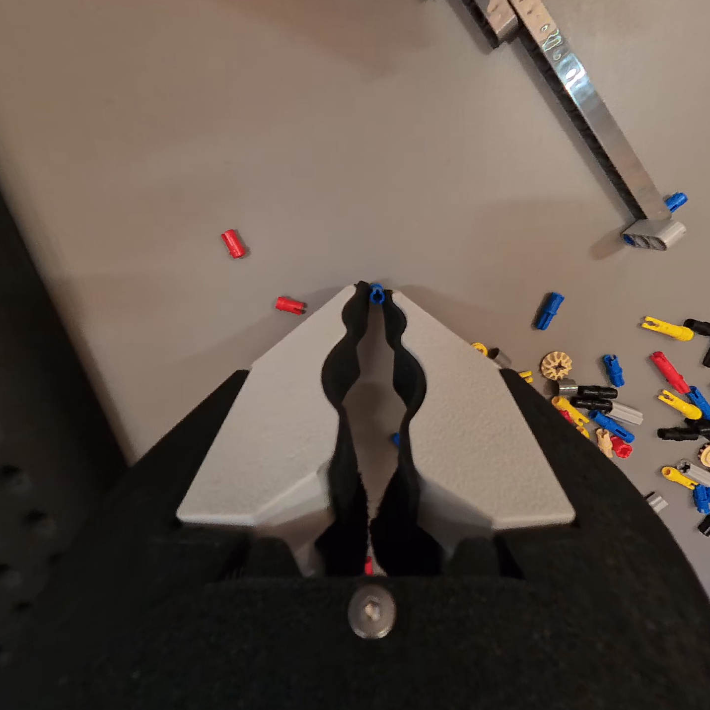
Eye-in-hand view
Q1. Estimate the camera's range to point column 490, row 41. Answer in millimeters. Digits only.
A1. 125

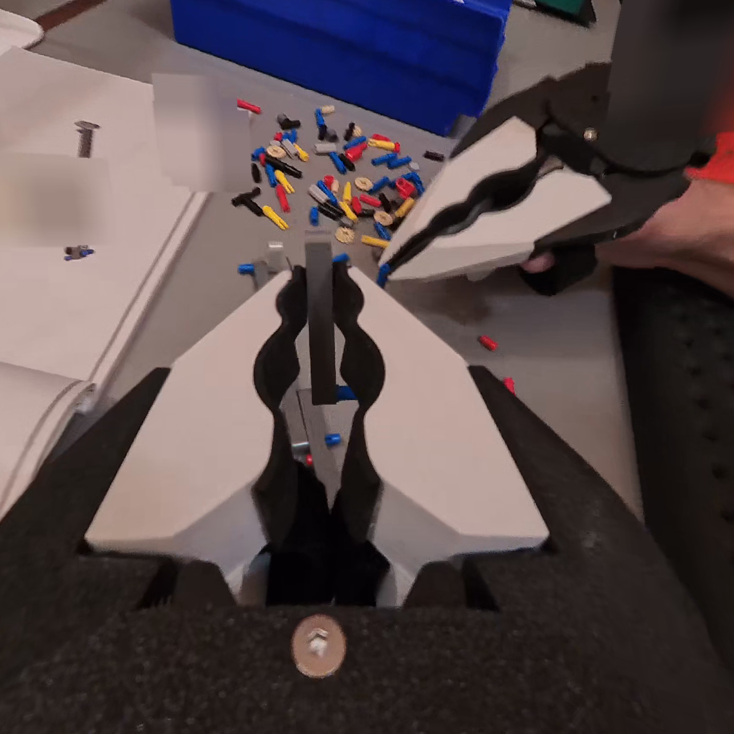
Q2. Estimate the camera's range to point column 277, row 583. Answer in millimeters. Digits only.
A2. 187

